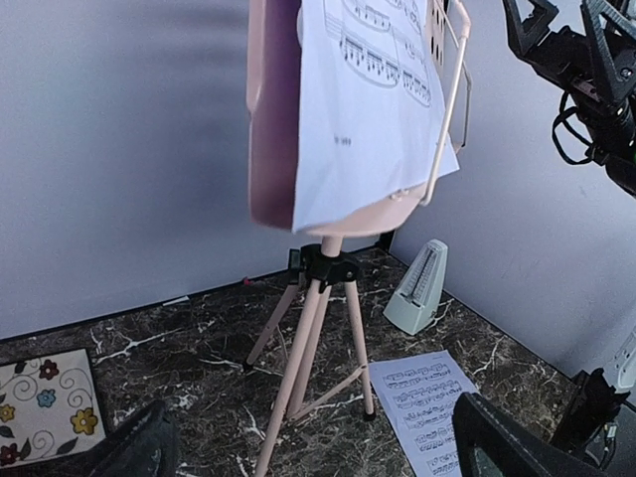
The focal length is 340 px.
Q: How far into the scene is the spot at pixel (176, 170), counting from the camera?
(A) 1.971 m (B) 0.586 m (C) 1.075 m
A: (B) 0.586 m
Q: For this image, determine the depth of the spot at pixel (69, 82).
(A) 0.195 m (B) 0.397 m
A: (B) 0.397 m
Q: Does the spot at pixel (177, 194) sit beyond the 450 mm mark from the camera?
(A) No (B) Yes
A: (B) Yes
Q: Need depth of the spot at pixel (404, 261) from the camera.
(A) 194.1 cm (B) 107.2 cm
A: (B) 107.2 cm
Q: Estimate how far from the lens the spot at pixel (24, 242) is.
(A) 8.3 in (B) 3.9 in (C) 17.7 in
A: (C) 17.7 in
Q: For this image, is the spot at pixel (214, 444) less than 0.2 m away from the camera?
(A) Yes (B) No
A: (B) No
